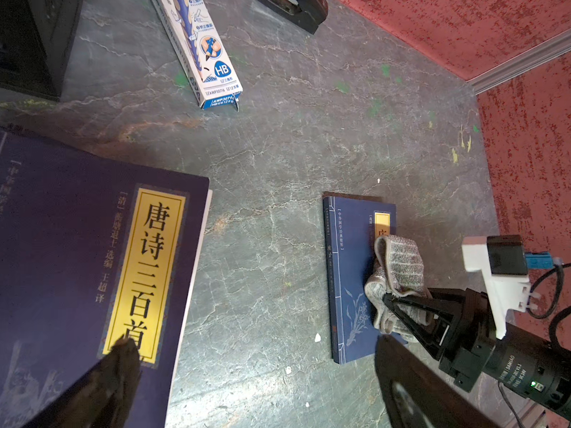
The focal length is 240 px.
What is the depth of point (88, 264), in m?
0.139
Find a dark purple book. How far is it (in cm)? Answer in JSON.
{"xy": [46, 259], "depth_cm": 13.4}
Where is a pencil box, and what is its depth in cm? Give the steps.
Pixel: (211, 63)
Endpoints: (179, 59), (221, 40)
Apparent size = √((221 − 179)² + (59 − 40)²) = 46 px
Physical size ≈ 5.0 cm
Depth = focal length × physical size / apparent size = 240 × 5.0 / 46 = 26.1 cm
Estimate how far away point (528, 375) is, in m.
0.231
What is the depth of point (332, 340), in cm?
29.0
